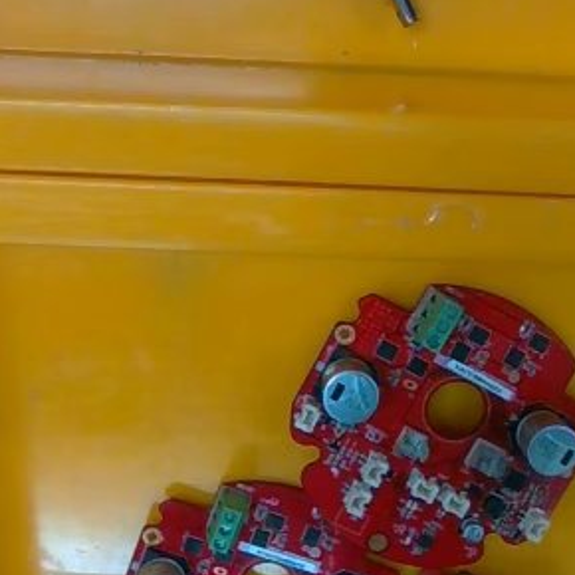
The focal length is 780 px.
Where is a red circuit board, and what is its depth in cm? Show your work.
Location: (395, 484)
Edge pixels: (373, 552), (507, 302)
Size in pixels = sqrt((507 - 373)**2 + (552 - 302)**2) = 284 px
Physical size ~ 9.0 cm
Distance = focal length * physical size / size in pixels = 780 * 9.0 / 284 = 24.7 cm
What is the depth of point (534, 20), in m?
0.210
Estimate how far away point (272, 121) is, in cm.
15.7
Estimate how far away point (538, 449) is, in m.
0.229
